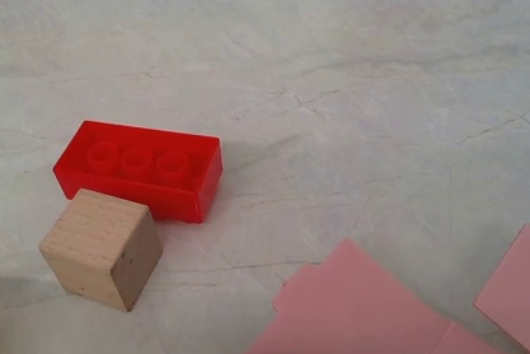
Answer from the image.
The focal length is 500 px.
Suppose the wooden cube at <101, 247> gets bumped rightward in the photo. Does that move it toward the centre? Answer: yes
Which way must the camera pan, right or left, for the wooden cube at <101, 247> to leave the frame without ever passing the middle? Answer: right
